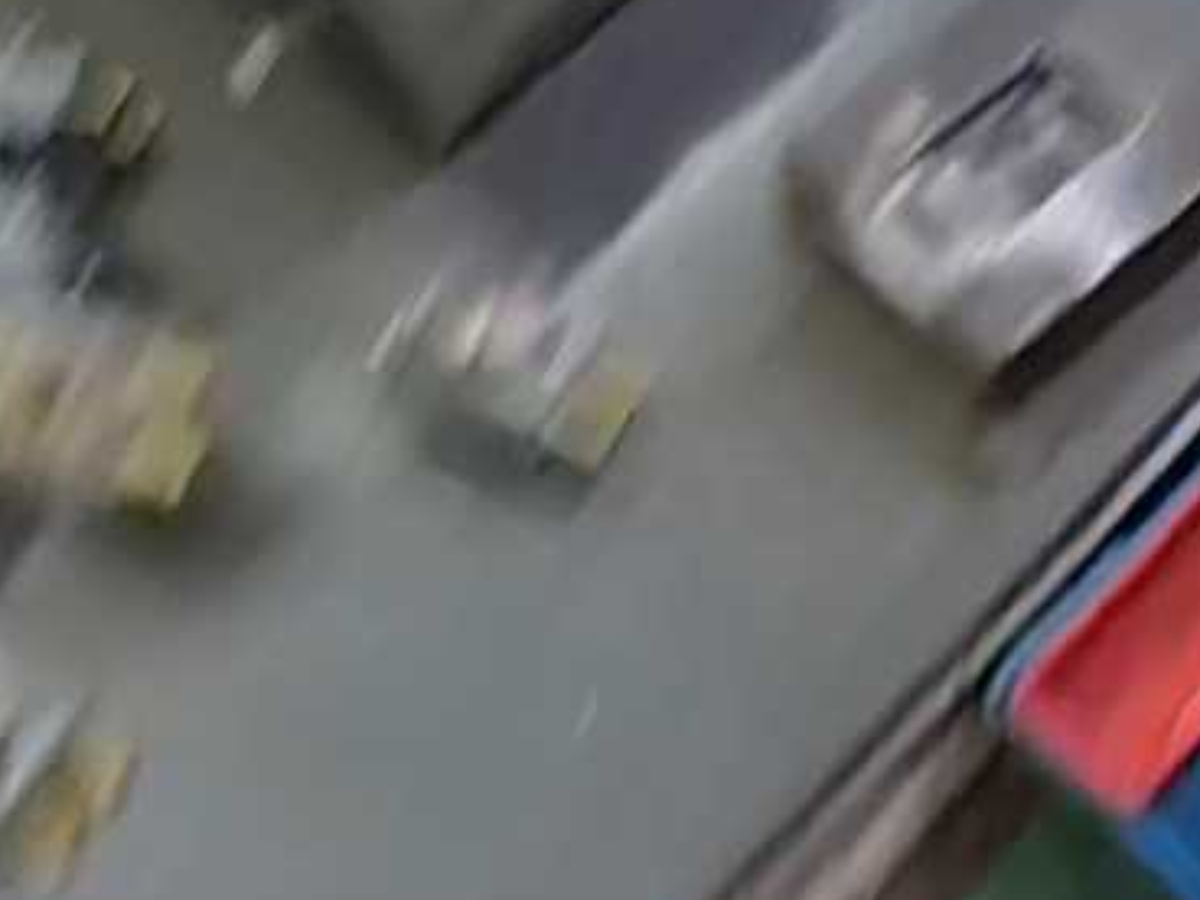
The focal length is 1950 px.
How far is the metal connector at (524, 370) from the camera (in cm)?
39.1
